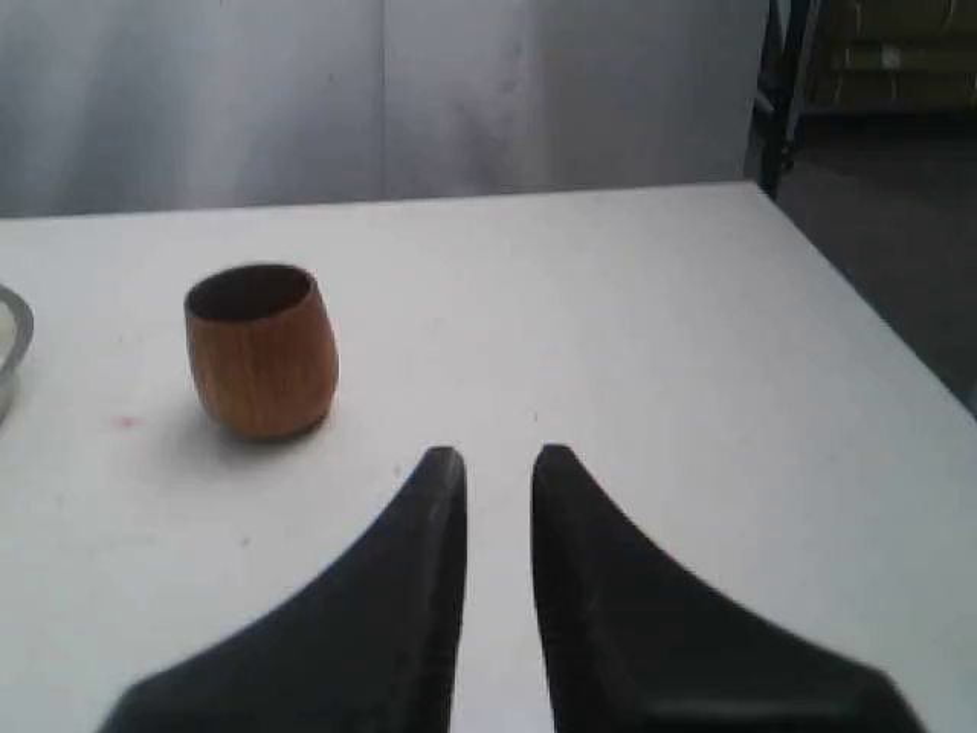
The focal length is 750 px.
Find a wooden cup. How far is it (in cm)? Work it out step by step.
Location: (263, 355)
Edges: (192, 365), (335, 341)
Size in pixels = √((335 − 192)² + (365 − 341)²) = 145 px
Actual size ≈ 7.6 cm
Depth = focal length × actual size ÷ size in pixels = 750 × 7.6 ÷ 145 = 39.3 cm
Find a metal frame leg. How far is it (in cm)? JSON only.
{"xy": [785, 86], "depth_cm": 92.2}
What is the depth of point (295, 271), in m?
0.407
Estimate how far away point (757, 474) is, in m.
0.386
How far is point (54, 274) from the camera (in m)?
0.577
